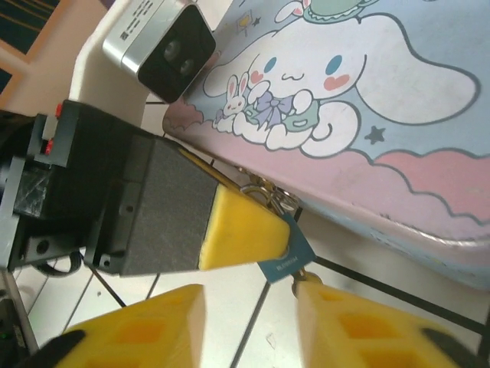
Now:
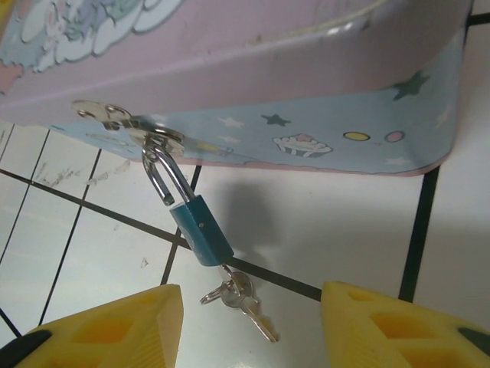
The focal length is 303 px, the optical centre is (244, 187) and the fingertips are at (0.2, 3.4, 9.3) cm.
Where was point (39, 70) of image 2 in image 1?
[217, 128]
